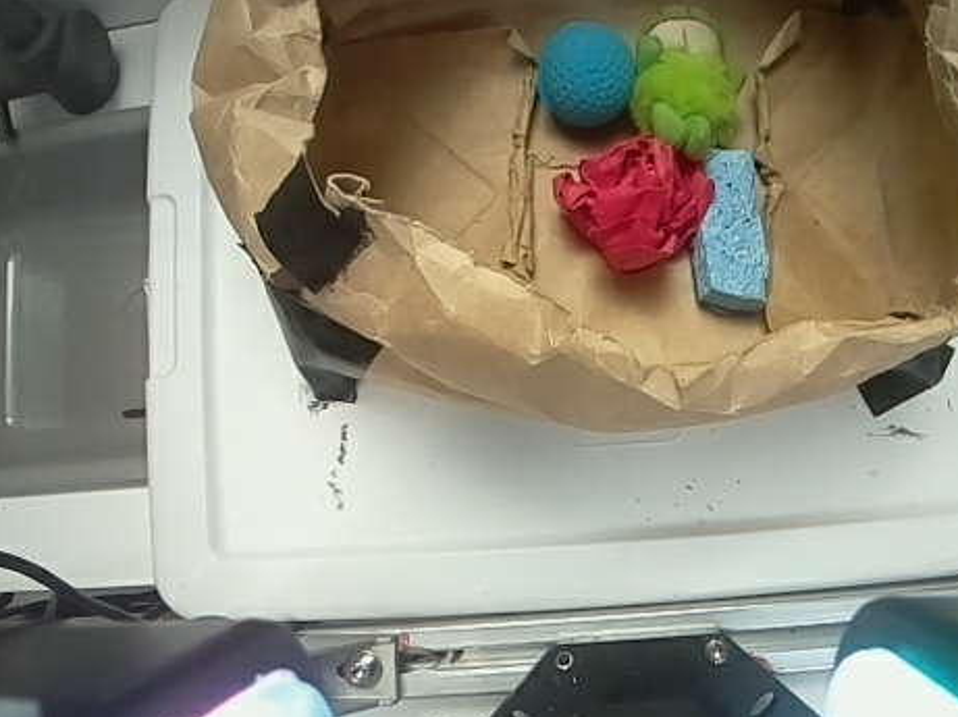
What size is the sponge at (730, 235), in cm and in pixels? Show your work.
Physical size: about 6.7 cm
Edge pixels: (730, 150), (730, 312)
Size in the image = 312 - 150 = 162 px
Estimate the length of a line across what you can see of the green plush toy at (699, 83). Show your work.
Physical size: about 4.1 cm
Edge pixels: (638, 70), (737, 92)
Size in the image = sqrt((737 - 638)^2 + (92 - 70)^2) = 101 px
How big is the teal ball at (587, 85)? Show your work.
Physical size: about 3.9 cm
Edge pixels: (587, 23), (587, 125)
Size in the image = 125 - 23 = 102 px
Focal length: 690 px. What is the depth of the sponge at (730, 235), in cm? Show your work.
Distance = focal length * physical size / size in the image = 690 * 6.7 / 162 = 28.5 cm
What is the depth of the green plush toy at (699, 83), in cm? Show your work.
Distance = focal length * physical size / size in the image = 690 * 4.1 / 101 = 28.0 cm
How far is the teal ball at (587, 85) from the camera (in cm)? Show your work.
Distance = focal length * physical size / size in the image = 690 * 3.9 / 102 = 26.4 cm
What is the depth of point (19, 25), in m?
0.273
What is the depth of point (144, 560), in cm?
29.2
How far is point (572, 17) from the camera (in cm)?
30.3
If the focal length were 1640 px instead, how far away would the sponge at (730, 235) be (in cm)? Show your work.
Distance = focal length * physical size / size in the image = 1640 * 6.7 / 162 = 67.8 cm
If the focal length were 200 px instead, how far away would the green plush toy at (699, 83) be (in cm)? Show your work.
Distance = focal length * physical size / size in the image = 200 * 4.1 / 101 = 8.1 cm
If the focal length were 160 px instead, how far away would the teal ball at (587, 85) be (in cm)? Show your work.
Distance = focal length * physical size / size in the image = 160 * 3.9 / 102 = 6.1 cm
